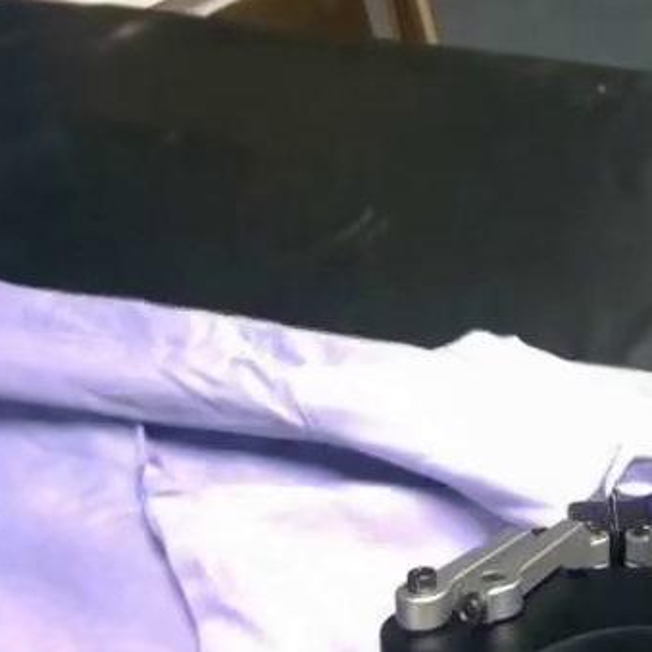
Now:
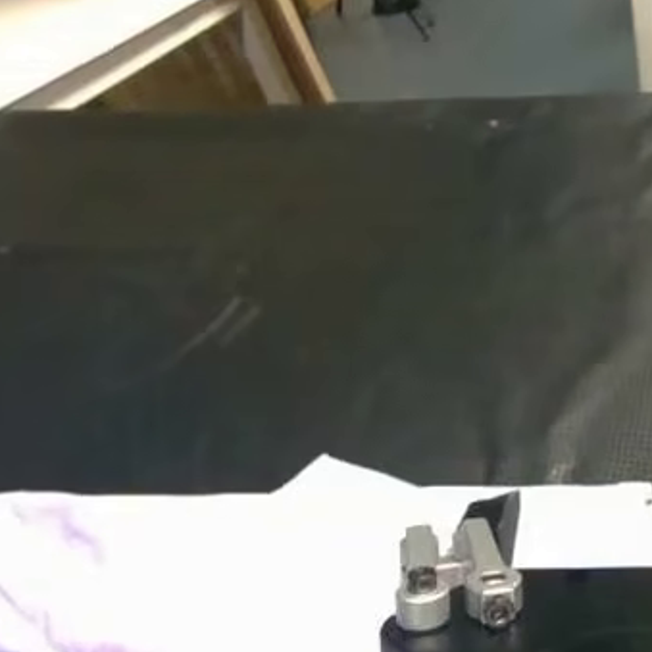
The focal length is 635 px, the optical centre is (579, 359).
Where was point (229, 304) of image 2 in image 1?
[362, 214]
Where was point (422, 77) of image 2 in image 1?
[509, 25]
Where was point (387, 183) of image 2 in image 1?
[502, 130]
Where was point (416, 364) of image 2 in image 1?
[519, 287]
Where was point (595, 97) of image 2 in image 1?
out of view
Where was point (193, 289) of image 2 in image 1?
[330, 196]
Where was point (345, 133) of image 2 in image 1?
[466, 78]
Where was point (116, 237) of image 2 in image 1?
[262, 141]
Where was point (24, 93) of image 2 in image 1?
out of view
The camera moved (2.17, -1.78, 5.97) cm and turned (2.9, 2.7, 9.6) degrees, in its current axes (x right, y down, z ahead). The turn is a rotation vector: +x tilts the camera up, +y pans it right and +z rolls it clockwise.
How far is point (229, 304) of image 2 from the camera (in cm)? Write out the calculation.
Match in image 1: (362, 214)
Lens distortion: small
Without the rotation = (362, 214) rotated by (-2.9, -2.7, -9.6) degrees = (311, 286)
Disparity in x = 311 − 229 = 82 px
Pixels from centre = 311 − 579 = -268 px
Depth = (focal length × move right − pixels from centre × move ahead) / disparity = (635 × 2.17 − (-268) × 5.97) / 82 = (1377.95 − (-1599.96)) / 82 = 2977.91 / 82 = 36.3 cm
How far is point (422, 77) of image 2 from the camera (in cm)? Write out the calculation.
Match in image 1: (509, 25)
Lens distortion: small
Without the rotation = (509, 25) rotated by (-2.9, -2.7, -9.6) degrees = (429, 81)
Disparity in x = 429 − 422 = 7 px, too small to triangulate
Depth ≈ 266.9 cm
